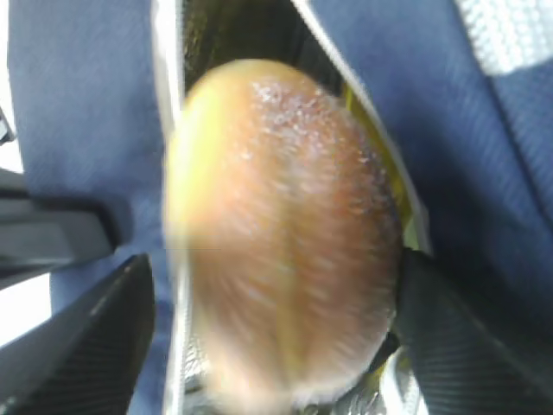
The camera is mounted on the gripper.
Which one's nearer, the surface at x=123, y=276 or the surface at x=540, y=369?
the surface at x=540, y=369
Distance of the surface at x=79, y=362 relative to the surface at x=253, y=240?
4.2 centimetres
Which object lies further away from the lens, the surface at x=136, y=352 or the surface at x=468, y=391?
the surface at x=136, y=352
